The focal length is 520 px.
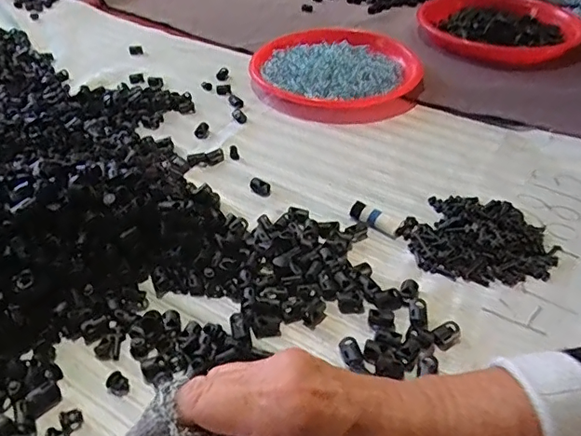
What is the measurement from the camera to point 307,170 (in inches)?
21.75

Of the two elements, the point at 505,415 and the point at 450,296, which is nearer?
the point at 505,415

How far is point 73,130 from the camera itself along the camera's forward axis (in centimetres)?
54.5

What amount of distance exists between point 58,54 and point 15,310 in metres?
0.511

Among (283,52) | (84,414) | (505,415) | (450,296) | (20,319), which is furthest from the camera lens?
(283,52)

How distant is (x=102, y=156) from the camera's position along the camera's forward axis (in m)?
0.489

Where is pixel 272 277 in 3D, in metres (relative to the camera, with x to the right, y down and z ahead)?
(-0.015, 0.048, 0.420)

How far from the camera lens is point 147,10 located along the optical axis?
2.954 ft

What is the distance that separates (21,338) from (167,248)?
4.91 inches

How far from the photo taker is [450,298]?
16.33 inches

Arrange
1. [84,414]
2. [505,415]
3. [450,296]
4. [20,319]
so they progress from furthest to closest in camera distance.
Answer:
[450,296], [20,319], [84,414], [505,415]

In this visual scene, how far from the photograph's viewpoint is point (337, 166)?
555 millimetres

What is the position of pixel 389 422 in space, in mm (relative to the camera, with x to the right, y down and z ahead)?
(42, 87, 221)

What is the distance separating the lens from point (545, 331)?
38.7 centimetres

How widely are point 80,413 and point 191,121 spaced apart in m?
0.372

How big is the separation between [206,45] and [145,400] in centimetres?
57.7

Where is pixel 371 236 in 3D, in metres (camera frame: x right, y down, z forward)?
(0.074, 0.017, 0.473)

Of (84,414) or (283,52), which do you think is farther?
(283,52)

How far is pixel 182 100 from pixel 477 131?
13.97 inches

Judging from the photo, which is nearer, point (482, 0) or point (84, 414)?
point (84, 414)

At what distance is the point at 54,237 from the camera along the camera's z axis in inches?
16.17

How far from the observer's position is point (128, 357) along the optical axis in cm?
37.7

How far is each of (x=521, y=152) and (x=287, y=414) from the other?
450 mm
